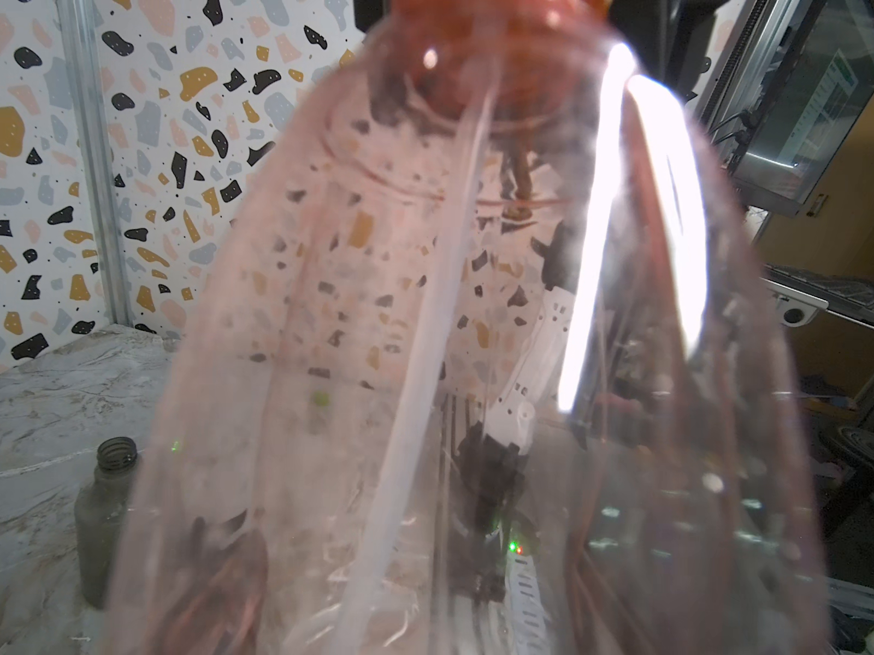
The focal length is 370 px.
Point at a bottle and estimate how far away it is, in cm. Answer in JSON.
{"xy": [103, 496], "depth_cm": 31.7}
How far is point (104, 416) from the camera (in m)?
0.552
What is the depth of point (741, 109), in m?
0.506
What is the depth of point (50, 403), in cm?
54.9
